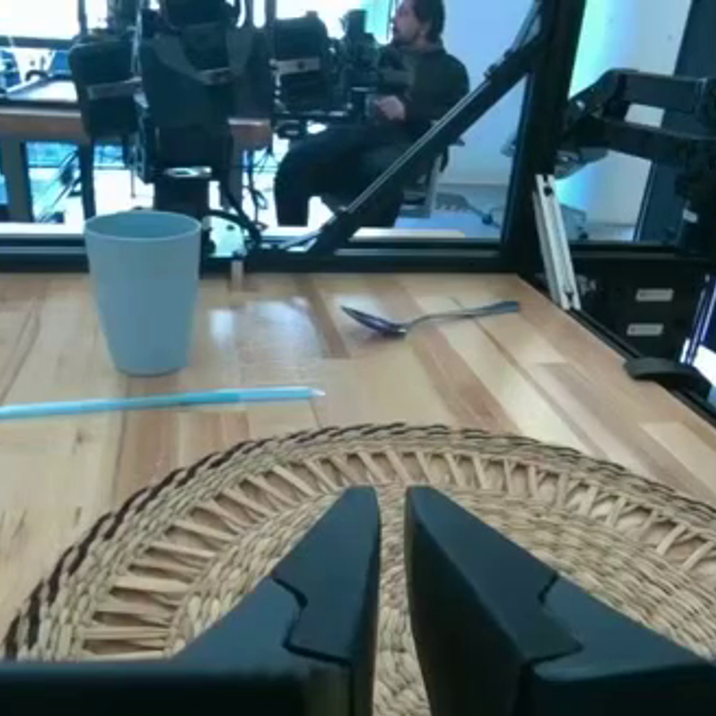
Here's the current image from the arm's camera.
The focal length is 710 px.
| the cup located at x=142, y=241 actual length | 4.7 inches |
| width across the cup located at x=142, y=241 | 2.7 inches |
| distance camera to the thin light blue utensil | 19.2 inches |
